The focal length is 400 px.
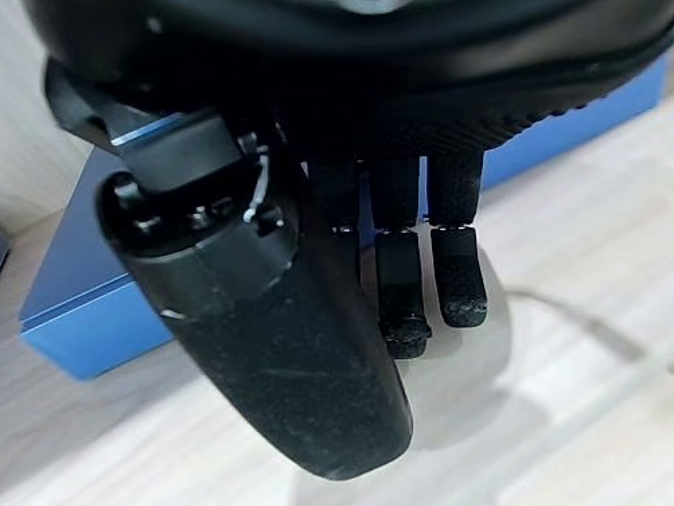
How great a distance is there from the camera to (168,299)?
60 millimetres

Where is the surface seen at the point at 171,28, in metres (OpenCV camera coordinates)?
(-0.018, -0.024, 0.046)

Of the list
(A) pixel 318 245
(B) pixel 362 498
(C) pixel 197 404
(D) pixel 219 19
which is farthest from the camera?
(C) pixel 197 404

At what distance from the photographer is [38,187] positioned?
41.3cm

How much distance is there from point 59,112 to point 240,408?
53 millimetres

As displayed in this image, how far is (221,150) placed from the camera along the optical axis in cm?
5.8

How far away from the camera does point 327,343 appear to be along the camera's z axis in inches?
2.75

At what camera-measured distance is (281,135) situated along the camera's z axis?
0.067 metres

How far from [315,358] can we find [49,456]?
0.184 m

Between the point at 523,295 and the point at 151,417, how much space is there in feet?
0.561

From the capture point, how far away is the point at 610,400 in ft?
0.435

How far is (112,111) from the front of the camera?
56 millimetres

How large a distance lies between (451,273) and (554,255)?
0.236ft

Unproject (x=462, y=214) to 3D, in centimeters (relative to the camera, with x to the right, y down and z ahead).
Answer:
(4.6, -1.4, 14.7)

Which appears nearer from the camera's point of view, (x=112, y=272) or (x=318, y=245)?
(x=318, y=245)

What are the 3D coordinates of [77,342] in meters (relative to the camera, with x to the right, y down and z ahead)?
(-0.120, 0.042, 0.194)

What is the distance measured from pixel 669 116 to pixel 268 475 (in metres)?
0.278

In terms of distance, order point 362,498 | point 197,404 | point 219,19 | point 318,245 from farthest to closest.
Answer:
point 197,404, point 362,498, point 318,245, point 219,19

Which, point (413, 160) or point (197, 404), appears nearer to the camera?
point (413, 160)

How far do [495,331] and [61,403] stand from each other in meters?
0.211

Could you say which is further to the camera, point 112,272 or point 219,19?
point 112,272

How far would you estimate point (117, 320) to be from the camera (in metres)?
0.197

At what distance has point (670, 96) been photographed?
0.791 feet
